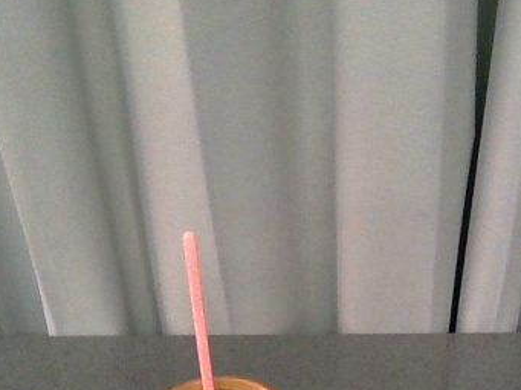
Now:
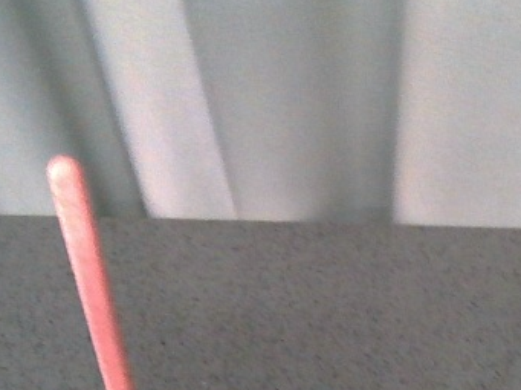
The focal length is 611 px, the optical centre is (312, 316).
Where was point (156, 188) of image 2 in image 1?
[176, 314]
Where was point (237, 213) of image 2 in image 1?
[231, 329]
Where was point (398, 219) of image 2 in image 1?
[341, 330]
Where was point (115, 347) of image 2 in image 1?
[204, 318]
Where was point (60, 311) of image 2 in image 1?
[111, 388]
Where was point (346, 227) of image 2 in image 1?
[306, 336]
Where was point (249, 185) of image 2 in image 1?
[241, 308]
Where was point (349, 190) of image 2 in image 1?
[307, 314]
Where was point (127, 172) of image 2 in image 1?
[153, 307]
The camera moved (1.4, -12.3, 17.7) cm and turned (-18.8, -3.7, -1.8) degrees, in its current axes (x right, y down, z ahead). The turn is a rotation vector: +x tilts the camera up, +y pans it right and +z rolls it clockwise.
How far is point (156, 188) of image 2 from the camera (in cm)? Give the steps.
Match in image 1: (176, 314)
Lens distortion: small
With the camera's turn undone = (176, 314) rotated by (18.8, 3.7, 1.8) degrees = (214, 103)
Parallax in y = 103 − 188 = -85 px
Pixels from centre = 103 − 316 = -213 px
Depth = (focal length × move down − pixels from centre × move ahead) / parallax = (611 × (-12.3) − (-213) × 17.7) / (-85) = (-7515.3 − (-3770.1)) / (-85) = -3745.2 / (-85) = 44.1 cm
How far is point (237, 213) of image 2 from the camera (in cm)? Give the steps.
Match in image 1: (231, 329)
Lens distortion: small
With the camera's turn undone = (231, 329) rotated by (18.8, 3.7, 1.8) degrees = (271, 121)
Parallax in y = 121 − 213 = -92 px
Pixels from centre = 121 − 316 = -195 px
Depth = (focal length × move down − pixels from centre × move ahead) / parallax = (611 × (-12.3) − (-195) × 17.7) / (-92) = (-7515.3 − (-3451.5)) / (-92) = -4063.8 / (-92) = 44.2 cm
